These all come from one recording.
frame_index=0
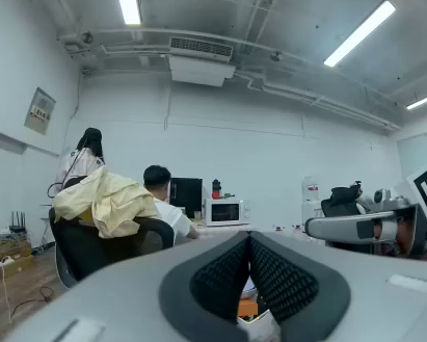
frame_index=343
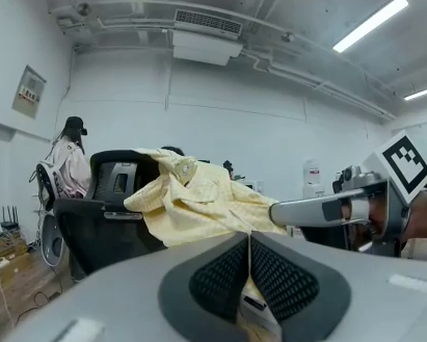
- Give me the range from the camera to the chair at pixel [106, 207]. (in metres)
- 0.33 m.
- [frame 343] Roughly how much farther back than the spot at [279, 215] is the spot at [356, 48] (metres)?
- Close to 1.62 m.
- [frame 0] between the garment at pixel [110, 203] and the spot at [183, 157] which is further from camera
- Looks like the spot at [183, 157].
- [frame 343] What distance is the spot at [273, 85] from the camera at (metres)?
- 2.58 m or so.
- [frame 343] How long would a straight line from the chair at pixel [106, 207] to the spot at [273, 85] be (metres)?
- Approximately 3.14 m.
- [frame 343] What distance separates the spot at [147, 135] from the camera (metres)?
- 2.30 m, roughly.
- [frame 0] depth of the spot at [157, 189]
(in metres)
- About 1.14 m.
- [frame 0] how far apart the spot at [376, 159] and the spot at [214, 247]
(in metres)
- I get 5.35 m.
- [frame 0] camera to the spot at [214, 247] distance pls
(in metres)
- Looks like 0.09 m.
